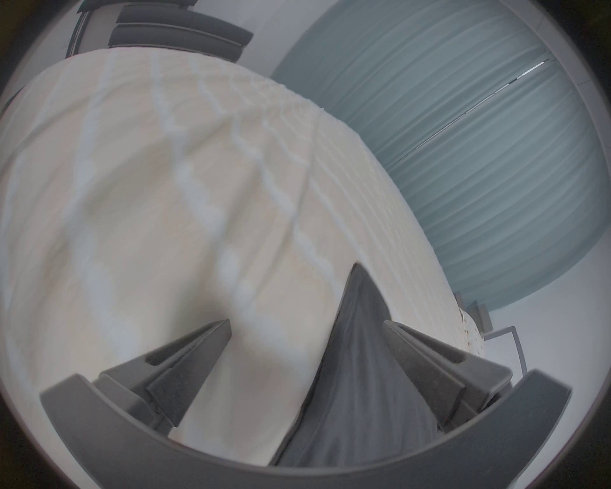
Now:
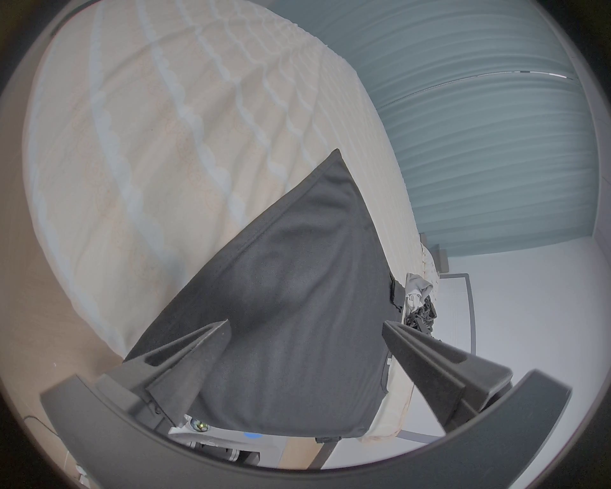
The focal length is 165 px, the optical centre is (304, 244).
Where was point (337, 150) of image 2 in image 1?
[354, 273]
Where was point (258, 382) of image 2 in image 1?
out of view
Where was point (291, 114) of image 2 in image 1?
[233, 237]
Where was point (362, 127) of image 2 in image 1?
[381, 200]
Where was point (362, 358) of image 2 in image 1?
out of view
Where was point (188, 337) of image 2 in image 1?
on the gripper
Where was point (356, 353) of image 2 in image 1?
out of view
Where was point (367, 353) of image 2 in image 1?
out of view
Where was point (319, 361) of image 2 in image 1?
out of view
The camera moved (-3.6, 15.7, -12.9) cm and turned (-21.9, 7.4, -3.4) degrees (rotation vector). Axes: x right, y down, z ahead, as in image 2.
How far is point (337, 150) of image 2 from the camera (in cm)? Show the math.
In image 1: (354, 273)
Lens distortion: too large to triangulate
Depth by eye ≈ 30.4 cm
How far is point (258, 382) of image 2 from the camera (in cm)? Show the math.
In image 1: out of view, so can't triangulate
Depth by eye ≈ 13.5 cm
